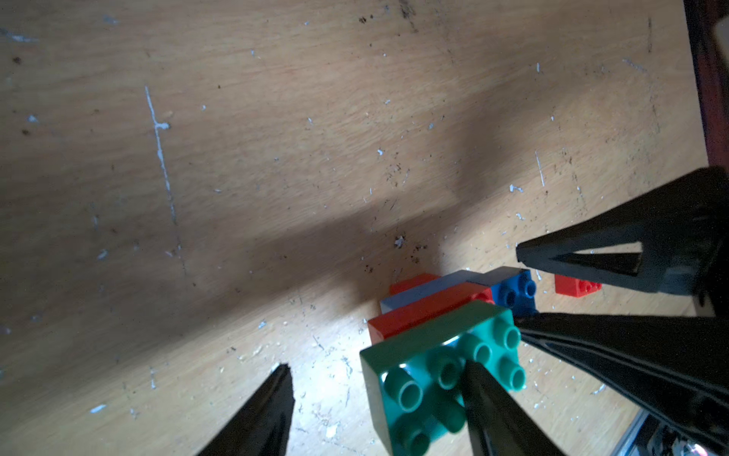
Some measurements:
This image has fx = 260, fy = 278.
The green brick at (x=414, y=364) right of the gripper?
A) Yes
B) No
A
